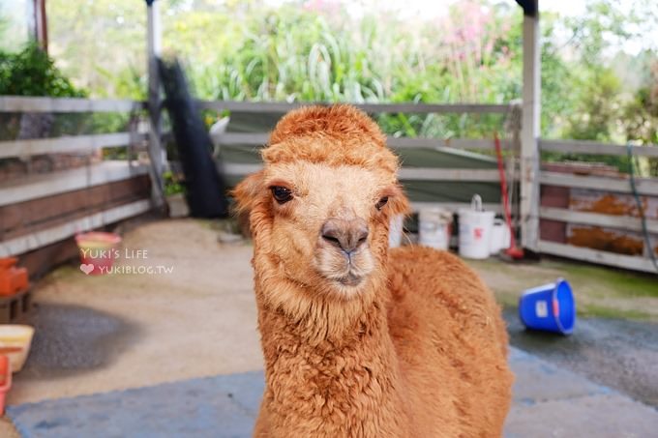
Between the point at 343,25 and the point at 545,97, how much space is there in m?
4.31

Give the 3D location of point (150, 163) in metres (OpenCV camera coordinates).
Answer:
(-2.31, -0.71, 10.06)

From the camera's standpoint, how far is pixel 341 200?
2045 millimetres

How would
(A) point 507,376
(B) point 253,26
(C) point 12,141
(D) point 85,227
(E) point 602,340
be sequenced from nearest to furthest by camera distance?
(A) point 507,376 → (E) point 602,340 → (C) point 12,141 → (D) point 85,227 → (B) point 253,26

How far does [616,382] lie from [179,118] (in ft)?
23.0

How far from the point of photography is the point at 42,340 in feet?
18.1

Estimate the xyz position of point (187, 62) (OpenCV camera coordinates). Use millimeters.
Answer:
(-2048, -2264, 11250)

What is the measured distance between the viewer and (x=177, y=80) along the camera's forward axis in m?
10.4

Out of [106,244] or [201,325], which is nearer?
[201,325]

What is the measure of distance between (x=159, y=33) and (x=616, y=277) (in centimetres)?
650

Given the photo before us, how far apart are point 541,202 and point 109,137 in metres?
4.98

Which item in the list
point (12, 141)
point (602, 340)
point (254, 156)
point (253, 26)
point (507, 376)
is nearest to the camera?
point (507, 376)

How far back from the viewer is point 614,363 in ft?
17.2

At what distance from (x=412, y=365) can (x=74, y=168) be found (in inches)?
248

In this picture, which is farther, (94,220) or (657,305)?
(94,220)

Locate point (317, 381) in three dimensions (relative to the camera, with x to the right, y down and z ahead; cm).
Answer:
(-3, 43, 208)

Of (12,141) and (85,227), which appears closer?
(12,141)

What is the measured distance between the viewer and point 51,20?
540 inches

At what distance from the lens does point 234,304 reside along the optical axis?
6.65 m

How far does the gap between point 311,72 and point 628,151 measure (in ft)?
20.3

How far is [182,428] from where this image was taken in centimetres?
378

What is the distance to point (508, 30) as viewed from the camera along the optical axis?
508 inches

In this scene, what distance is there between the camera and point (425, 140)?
9.20 m
